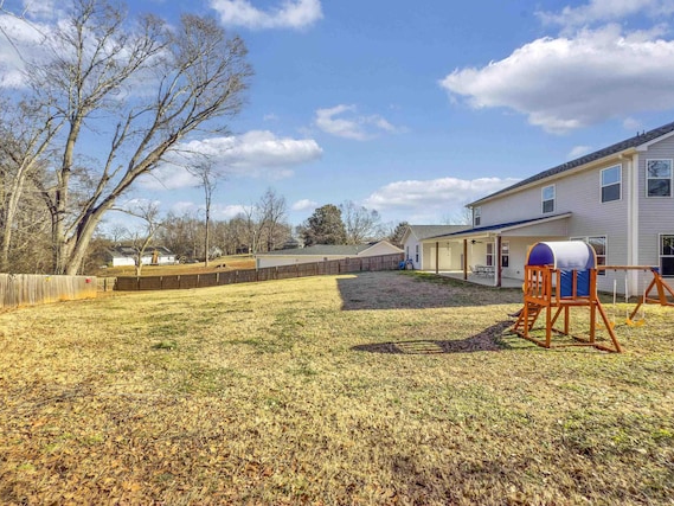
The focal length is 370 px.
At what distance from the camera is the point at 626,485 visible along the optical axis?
2.71 meters

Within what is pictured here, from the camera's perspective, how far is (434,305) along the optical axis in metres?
11.1

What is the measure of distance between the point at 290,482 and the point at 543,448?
2114 millimetres

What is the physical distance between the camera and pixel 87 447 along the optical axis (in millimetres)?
3051

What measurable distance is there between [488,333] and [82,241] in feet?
65.5

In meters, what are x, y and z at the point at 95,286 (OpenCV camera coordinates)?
(-13.62, 1.88, 20.17)

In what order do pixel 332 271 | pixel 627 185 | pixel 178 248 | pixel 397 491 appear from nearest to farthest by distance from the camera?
pixel 397 491 < pixel 627 185 < pixel 332 271 < pixel 178 248

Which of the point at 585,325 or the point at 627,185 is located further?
the point at 627,185

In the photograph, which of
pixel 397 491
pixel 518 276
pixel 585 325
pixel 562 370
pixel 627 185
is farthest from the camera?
pixel 518 276

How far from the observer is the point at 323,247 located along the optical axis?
3901 centimetres

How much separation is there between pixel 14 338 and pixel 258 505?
24.4 feet

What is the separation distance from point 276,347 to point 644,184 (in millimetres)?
12751

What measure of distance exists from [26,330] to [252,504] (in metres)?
8.36

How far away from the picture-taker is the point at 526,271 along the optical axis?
7.49m

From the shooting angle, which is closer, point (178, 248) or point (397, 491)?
point (397, 491)

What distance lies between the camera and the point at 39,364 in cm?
539

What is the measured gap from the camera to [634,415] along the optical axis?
148 inches

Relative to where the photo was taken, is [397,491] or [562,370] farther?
[562,370]

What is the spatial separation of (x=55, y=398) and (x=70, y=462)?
1.65m

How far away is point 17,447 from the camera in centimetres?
301

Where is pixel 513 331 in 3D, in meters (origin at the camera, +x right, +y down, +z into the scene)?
(3.58, 1.60, 7.68)

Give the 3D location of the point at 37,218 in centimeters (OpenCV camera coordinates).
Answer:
(-1465, -167, 1738)

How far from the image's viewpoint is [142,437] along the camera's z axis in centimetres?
324
